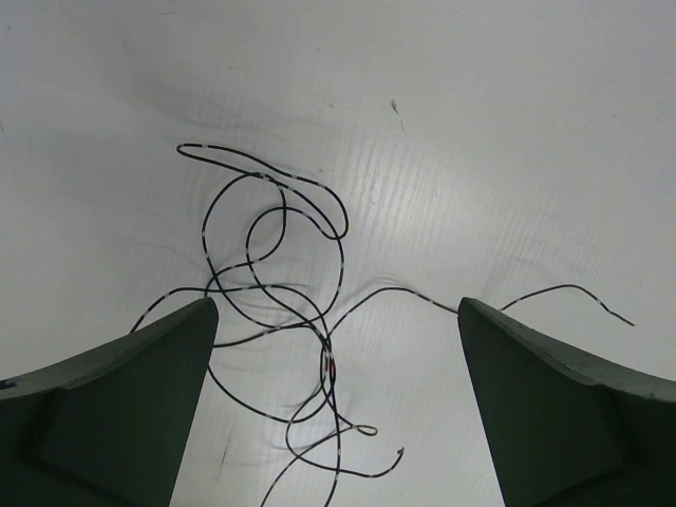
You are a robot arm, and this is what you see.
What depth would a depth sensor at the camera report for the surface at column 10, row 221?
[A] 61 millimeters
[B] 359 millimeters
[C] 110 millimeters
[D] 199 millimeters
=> [D]
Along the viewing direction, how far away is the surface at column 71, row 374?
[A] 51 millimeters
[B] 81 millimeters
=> [B]
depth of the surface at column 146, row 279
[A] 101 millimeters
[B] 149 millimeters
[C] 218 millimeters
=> [C]
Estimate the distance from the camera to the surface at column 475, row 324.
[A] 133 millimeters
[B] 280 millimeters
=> [A]
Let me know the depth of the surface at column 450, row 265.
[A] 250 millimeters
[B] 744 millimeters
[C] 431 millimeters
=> [A]
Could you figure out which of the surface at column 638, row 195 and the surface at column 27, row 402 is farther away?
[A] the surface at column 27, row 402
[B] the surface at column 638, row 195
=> [B]
